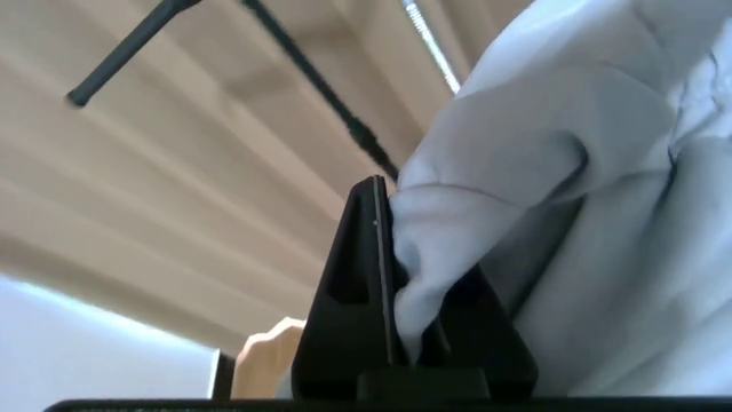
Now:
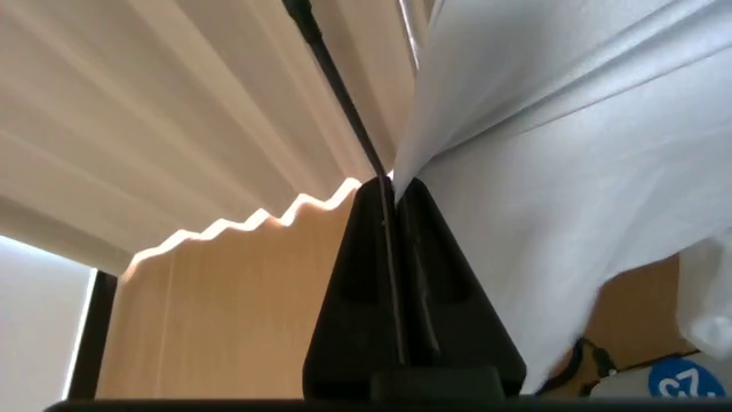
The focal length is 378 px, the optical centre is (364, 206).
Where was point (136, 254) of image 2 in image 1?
[249, 338]
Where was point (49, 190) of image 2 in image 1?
[182, 288]
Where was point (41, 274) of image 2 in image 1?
[177, 358]
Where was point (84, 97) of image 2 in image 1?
[206, 215]
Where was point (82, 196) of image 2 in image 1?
[206, 290]
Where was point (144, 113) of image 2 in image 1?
[251, 221]
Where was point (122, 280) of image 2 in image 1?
[239, 360]
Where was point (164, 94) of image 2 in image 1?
[265, 204]
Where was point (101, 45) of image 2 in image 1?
[217, 176]
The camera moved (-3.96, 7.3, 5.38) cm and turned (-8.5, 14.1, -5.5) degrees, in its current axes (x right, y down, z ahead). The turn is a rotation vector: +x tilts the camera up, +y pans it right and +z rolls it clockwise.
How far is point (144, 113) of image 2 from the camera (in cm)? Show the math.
In image 1: (251, 221)
Lens distortion: small
Without the rotation = (251, 221) rotated by (8.5, -14.1, 5.5) degrees = (140, 146)
Disparity in y = 146 - 113 = 33 px
Pixels from centre = 146 - 206 = -60 px
Depth = (focal length * move down - pixels from centre * move ahead) / disparity = (378 * 7.3 - (-60) * 5.38) / 33 = (2759.4 - (-322.8)) / 33 = 3082.2 / 33 = 93.4 cm
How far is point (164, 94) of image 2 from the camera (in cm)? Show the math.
In image 1: (265, 204)
Lens distortion: small
Without the rotation = (265, 204) rotated by (8.5, -14.1, 5.5) degrees = (158, 129)
Disparity in y = 129 - 94 = 35 px
Pixels from centre = 129 - 206 = -77 px
Depth = (focal length * move down - pixels from centre * move ahead) / disparity = (378 * 7.3 - (-77) * 5.38) / 35 = (2759.4 - (-414.26)) / 35 = 3173.66 / 35 = 90.7 cm
